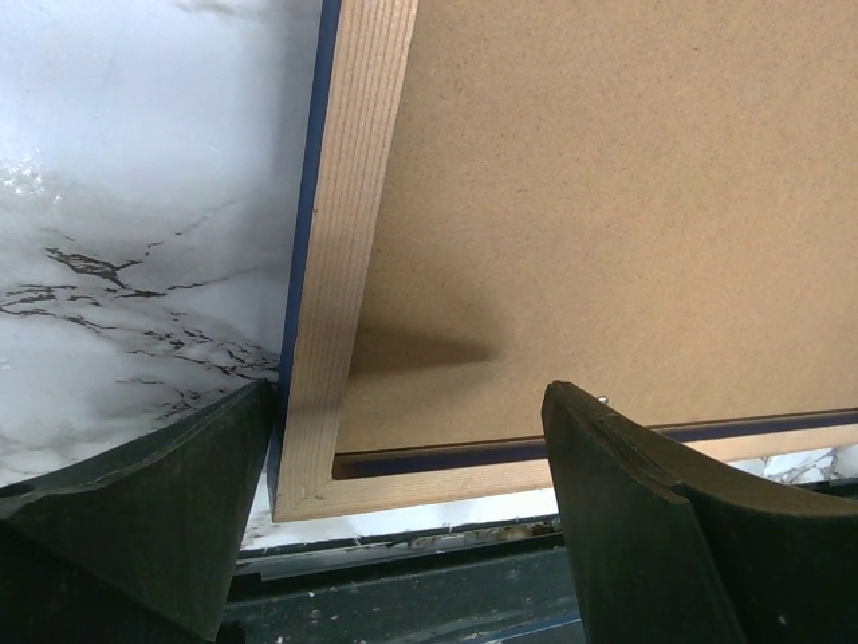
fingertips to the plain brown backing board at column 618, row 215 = 8.5 cm
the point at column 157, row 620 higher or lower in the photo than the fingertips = lower
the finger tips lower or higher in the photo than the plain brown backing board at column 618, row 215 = lower
